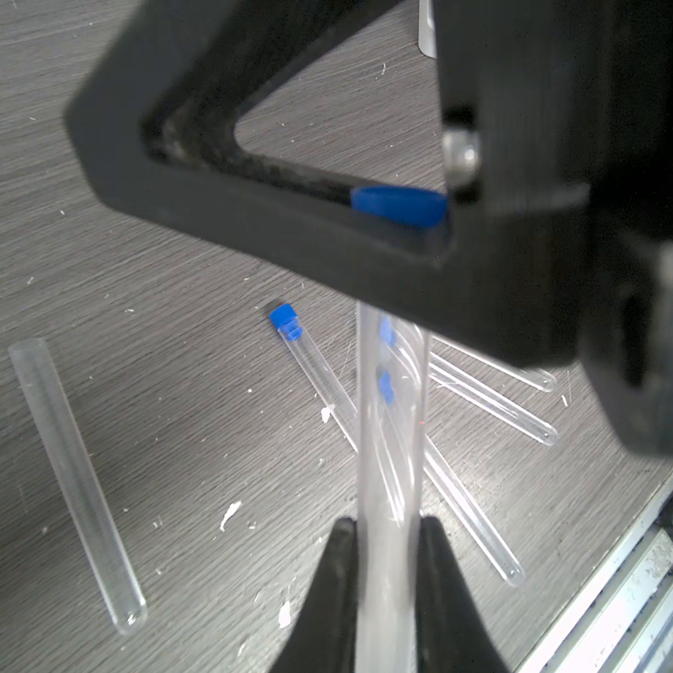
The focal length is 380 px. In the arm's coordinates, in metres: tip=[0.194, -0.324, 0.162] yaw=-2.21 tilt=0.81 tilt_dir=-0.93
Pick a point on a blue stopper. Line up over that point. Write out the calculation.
Blue stopper: pixel (285, 318)
Going straight down, the gripper lands at: (309, 491)
Gap right in the image ≈ -0.021 m
Gap up in the image ≈ 0.095 m
Image right, in the arm's axes = (cos(yaw), sin(yaw)) = (cos(-2.21), sin(-2.21)) = (-0.597, -0.803)
Image up, in the arm's axes = (-sin(yaw), cos(yaw)) = (0.803, -0.597)
Move = gap right × image right + gap up × image up = -0.021 × (-0.597, -0.803) + 0.095 × (0.803, -0.597) = (0.089, -0.040) m
Target = tip + move = (0.194, -0.324) + (0.089, -0.040) = (0.283, -0.364) m
Length of the move = √(0.089² + (-0.040)²) = 0.098 m
Lined up already (within 0.02 m)? 0.098 ≥ 0.02, so no
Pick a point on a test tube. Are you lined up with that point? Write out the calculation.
Test tube: pixel (33, 363)
Going straight down, the gripper lands at: (309, 491)
Gap right in the image ≈ -0.149 m
Gap up in the image ≈ 0.064 m
Image right, in the arm's axes = (cos(yaw), sin(yaw)) = (cos(-2.21), sin(-2.21)) = (-0.597, -0.803)
Image up, in the arm's axes = (-sin(yaw), cos(yaw)) = (0.803, -0.597)
Move = gap right × image right + gap up × image up = -0.149 × (-0.597, -0.803) + 0.064 × (0.803, -0.597) = (0.140, 0.081) m
Target = tip + move = (0.194, -0.324) + (0.140, 0.081) = (0.334, -0.243) m
Length of the move = √(0.140² + 0.081²) = 0.162 m
Lined up (within 0.02 m)? 0.162 ≥ 0.02, so no
